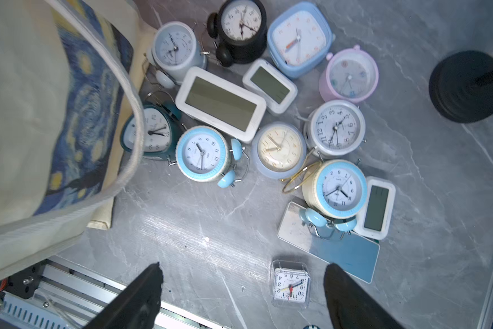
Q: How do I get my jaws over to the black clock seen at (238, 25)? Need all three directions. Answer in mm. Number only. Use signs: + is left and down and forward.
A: [11, -142, 319]
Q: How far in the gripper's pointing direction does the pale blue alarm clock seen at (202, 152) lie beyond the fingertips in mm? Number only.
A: 213
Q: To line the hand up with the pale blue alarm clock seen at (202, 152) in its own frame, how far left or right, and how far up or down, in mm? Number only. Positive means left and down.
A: [66, 28]
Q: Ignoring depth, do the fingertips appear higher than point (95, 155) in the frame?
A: no
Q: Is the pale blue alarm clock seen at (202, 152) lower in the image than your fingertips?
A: no
